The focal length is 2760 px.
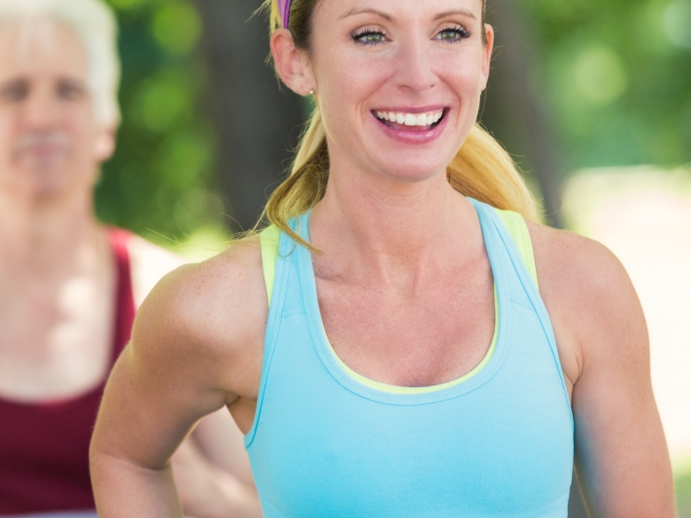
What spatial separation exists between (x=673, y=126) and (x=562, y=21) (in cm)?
176

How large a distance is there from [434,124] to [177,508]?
0.76 metres

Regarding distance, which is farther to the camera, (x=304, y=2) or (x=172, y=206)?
(x=172, y=206)

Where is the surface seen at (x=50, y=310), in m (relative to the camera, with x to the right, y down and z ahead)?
(-0.57, 0.10, 5.33)

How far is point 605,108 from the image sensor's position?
2113 cm

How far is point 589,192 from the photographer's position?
1159 inches

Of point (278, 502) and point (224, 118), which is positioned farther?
point (224, 118)

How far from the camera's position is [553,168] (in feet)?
38.4

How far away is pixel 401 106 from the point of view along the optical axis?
10.2 feet

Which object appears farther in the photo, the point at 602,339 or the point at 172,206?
the point at 172,206

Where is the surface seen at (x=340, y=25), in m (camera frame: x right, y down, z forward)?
(-0.01, -0.27, 3.16)

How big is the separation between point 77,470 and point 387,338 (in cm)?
191

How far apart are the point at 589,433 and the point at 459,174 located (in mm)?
576

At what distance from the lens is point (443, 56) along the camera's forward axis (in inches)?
123

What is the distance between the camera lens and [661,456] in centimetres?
334

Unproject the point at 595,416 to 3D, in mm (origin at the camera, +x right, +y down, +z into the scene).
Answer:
(295, 185, 3257)

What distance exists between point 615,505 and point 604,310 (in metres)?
0.27

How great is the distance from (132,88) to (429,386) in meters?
22.9

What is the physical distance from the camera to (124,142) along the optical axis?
25.6 metres

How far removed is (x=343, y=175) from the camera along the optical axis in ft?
11.0

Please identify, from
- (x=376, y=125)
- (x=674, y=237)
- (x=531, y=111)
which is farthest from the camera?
(x=674, y=237)

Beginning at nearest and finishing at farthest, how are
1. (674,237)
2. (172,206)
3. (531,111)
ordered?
(531,111)
(172,206)
(674,237)

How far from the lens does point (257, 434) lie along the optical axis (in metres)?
3.20
